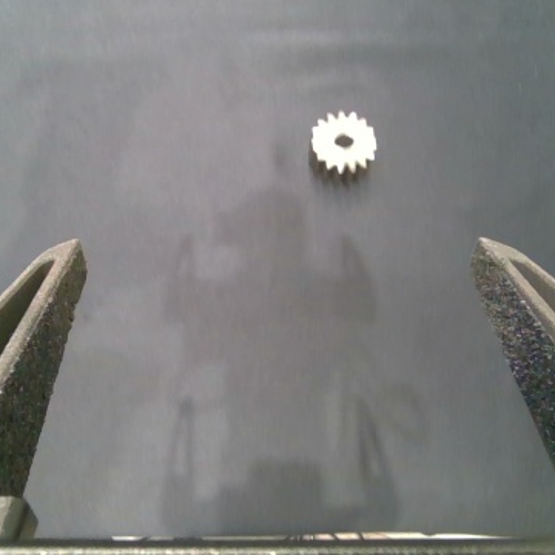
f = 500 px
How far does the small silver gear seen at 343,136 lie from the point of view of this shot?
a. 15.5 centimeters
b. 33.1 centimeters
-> b
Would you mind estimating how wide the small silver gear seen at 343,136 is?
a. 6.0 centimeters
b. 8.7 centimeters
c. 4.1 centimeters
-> c
